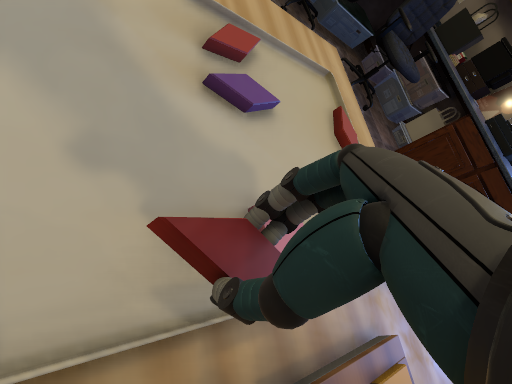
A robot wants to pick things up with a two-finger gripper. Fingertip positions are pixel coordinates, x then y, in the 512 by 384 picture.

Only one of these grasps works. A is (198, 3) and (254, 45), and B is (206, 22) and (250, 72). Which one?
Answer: B

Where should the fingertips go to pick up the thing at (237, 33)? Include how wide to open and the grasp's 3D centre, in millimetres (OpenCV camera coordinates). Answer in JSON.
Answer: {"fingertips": [[212, 25], [250, 66]], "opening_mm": 58, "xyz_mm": [-27, -161, 321]}

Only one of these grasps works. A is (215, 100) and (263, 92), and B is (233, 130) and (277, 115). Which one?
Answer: A

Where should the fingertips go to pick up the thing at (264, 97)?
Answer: [[230, 72], [255, 120]]

